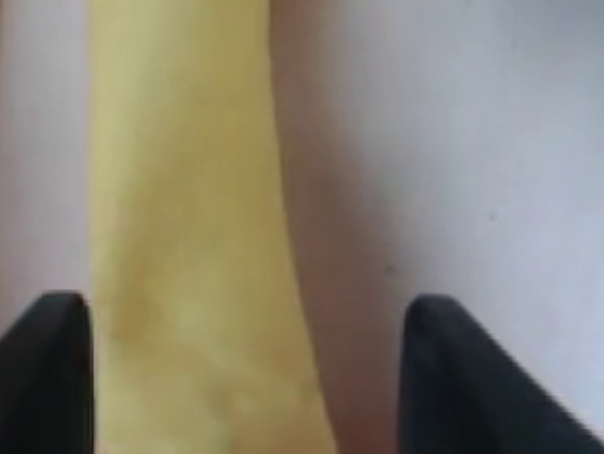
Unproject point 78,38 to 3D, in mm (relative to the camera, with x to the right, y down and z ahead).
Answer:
(-41, -34, 183)

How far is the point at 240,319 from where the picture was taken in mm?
136

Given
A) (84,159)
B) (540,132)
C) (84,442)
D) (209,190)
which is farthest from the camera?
(84,159)

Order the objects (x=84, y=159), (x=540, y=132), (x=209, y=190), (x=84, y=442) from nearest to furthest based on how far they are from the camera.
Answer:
1. (x=84, y=442)
2. (x=209, y=190)
3. (x=540, y=132)
4. (x=84, y=159)

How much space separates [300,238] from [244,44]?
4.6cm

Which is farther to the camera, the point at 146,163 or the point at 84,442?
the point at 146,163

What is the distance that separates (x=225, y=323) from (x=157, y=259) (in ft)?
0.040

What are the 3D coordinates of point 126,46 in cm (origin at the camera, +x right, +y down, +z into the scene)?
(-2.4, -2.4, 13.7)

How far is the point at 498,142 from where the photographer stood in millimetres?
161

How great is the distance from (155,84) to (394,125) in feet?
0.151

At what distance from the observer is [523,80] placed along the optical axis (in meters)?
0.158

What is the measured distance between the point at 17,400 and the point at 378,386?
3.67 inches

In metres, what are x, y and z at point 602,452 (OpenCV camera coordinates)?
(0.024, 0.018, 0.089)

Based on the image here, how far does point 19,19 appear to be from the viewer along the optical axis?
0.612 ft

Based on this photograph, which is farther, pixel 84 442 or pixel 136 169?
pixel 136 169

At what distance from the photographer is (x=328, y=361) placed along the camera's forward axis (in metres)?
0.178

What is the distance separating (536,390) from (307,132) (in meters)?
0.082

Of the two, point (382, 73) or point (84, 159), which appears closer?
point (382, 73)

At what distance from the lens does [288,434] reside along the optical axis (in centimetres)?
13.6

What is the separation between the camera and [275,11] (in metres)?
0.170

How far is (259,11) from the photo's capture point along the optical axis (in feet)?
0.464

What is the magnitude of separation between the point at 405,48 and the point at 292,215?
0.034m

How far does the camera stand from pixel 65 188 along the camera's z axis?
19.0 cm
